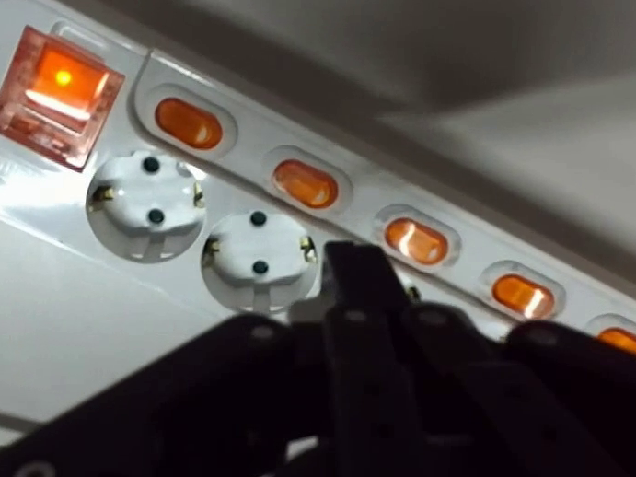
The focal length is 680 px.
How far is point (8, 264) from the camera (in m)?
0.27
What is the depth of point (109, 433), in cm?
9.3
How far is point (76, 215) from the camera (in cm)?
22.2
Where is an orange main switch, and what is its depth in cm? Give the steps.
Pixel: (524, 296)
Edge pixels: (494, 282), (553, 311)
Size in the image = sqrt((553 - 494)^2 + (311 - 282)^2) = 66 px
True size: about 2.3 cm
Distance = focal length * true size / size in the image = 680 * 2.3 / 66 = 23.7 cm
